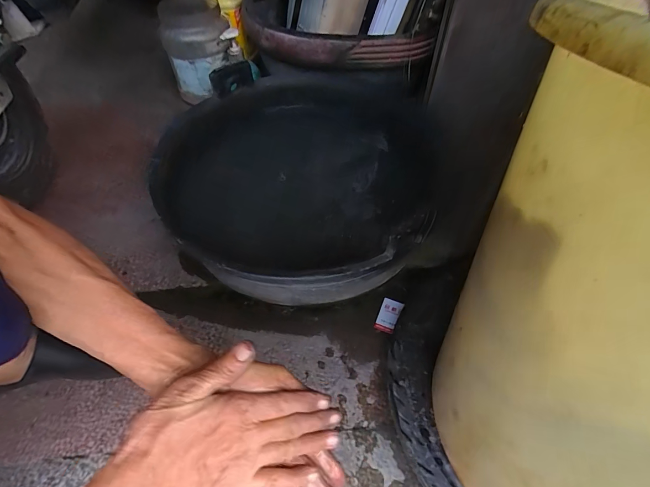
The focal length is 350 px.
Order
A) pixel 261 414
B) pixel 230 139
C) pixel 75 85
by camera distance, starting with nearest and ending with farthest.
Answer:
1. pixel 261 414
2. pixel 230 139
3. pixel 75 85

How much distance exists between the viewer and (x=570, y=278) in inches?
6.32

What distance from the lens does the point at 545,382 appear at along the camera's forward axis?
0.187m

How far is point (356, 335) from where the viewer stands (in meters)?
0.476

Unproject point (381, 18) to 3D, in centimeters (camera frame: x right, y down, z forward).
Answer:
(12.8, -51.4, 78.8)

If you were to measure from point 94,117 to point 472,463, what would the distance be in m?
0.937

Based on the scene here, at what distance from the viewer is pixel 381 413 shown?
16.45 inches

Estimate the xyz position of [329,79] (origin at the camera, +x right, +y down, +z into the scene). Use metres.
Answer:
(0.008, -0.315, 0.661)

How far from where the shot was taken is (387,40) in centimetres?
62.9

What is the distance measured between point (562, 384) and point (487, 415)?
86 millimetres

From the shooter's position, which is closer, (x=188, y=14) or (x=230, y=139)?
(x=230, y=139)

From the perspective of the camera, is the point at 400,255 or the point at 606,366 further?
the point at 400,255

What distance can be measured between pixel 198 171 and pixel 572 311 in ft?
2.014

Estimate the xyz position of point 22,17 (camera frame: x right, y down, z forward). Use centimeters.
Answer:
(-62.7, -47.0, 71.6)

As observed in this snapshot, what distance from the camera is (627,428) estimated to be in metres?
0.150

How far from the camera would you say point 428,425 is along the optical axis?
35.8 cm

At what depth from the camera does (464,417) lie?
27.8cm

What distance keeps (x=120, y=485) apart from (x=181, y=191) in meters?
0.494

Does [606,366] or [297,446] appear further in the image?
[297,446]

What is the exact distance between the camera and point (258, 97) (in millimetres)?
635

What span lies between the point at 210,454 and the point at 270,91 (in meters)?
0.584

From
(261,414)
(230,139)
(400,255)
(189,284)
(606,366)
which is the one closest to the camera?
(606,366)

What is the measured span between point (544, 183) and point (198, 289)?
1.516ft
